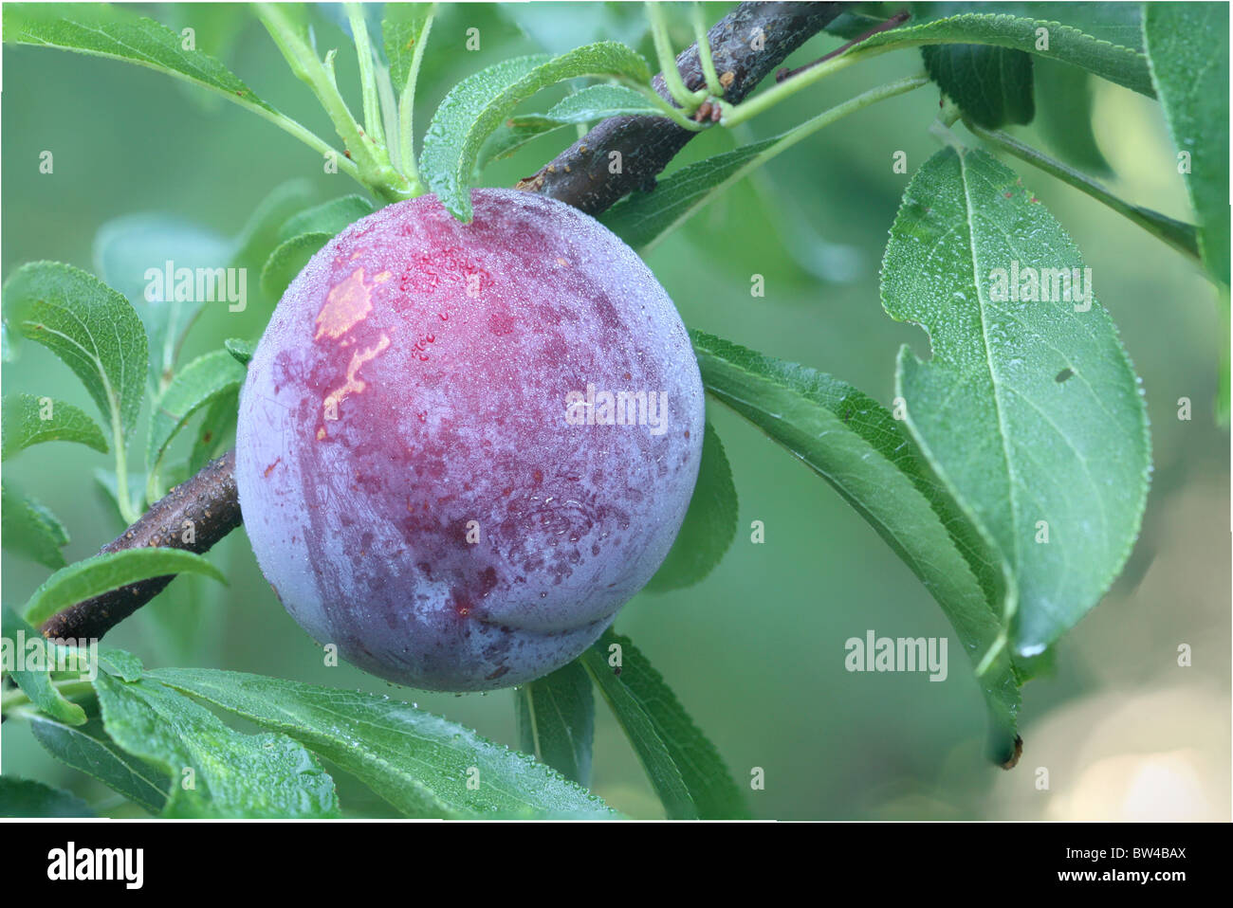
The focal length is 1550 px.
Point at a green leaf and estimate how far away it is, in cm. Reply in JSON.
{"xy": [1019, 389], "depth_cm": 16.7}
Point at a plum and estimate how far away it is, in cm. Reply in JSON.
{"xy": [469, 438], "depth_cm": 16.6}
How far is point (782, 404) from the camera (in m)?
0.186
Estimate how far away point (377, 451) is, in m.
0.167
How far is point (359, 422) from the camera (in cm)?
16.8
